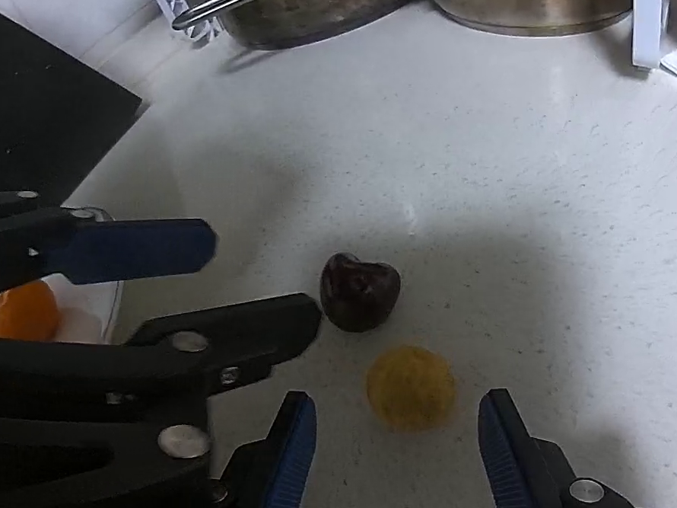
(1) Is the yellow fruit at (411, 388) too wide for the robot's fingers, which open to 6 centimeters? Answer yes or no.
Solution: no
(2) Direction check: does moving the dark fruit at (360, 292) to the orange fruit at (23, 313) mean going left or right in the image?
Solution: left
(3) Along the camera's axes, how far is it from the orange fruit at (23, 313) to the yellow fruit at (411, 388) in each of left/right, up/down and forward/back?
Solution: 20.4 centimeters to the right, then 1.3 centimeters down, then 5.9 centimeters back
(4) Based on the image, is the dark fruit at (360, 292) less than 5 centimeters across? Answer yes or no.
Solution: yes
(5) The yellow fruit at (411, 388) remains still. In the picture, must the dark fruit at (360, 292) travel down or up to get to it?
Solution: down
